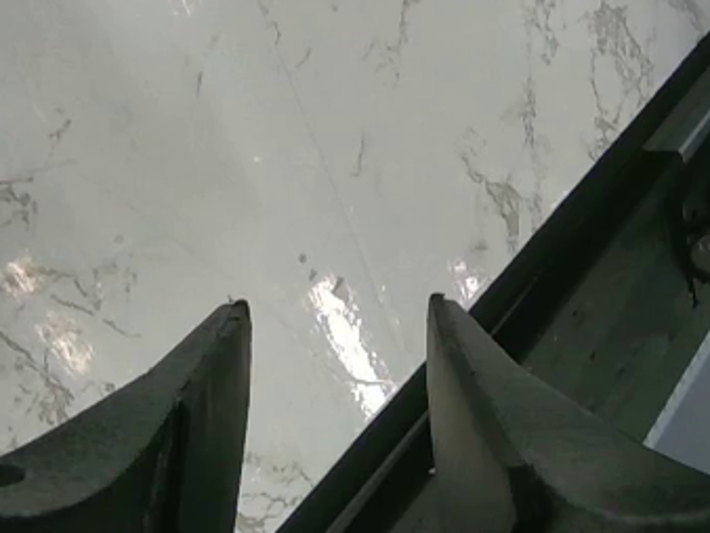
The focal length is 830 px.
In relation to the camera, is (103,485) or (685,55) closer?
(103,485)

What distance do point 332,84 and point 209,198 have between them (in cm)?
5.2

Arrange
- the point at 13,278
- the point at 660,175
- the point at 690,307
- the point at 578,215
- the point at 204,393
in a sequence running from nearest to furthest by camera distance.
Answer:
the point at 204,393
the point at 13,278
the point at 578,215
the point at 660,175
the point at 690,307

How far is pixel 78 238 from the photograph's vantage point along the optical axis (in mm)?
182

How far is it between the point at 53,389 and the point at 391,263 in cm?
11.4

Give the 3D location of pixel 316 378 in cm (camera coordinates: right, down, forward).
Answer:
(-1.2, 3.3, 24.5)

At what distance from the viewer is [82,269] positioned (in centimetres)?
18.5

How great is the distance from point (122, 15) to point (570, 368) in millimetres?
246

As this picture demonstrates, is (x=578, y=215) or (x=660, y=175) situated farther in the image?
(x=660, y=175)

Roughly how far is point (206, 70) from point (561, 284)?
0.663 feet

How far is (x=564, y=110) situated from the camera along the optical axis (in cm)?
32.2

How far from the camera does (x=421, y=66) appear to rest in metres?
0.256

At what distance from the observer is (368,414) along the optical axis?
26.6cm

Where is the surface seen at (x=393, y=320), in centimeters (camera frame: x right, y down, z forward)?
(1.2, 1.7, 26.7)

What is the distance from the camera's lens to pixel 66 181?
0.584ft

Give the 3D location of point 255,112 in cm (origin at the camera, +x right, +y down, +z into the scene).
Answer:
(-2.6, -4.0, 21.2)

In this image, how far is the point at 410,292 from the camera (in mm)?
271

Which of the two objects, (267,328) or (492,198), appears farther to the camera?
(492,198)

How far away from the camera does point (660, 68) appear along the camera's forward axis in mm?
377

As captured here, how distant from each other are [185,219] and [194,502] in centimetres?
12.0

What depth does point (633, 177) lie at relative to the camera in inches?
15.29

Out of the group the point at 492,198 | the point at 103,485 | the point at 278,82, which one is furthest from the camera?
the point at 492,198

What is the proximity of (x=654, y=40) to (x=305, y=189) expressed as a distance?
221 millimetres
